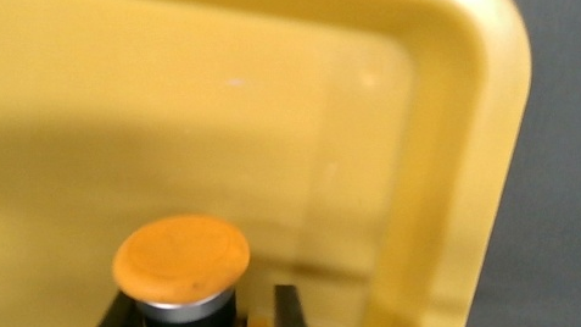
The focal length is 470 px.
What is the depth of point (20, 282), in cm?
18.3
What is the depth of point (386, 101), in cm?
16.5
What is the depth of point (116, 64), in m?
0.165
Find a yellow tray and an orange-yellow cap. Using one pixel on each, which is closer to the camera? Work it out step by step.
Yellow tray: at (72, 66), depth ~ 16.6 cm
Orange-yellow cap: at (180, 259), depth ~ 13.8 cm
Depths: 13.8 < 16.6
Answer: orange-yellow cap
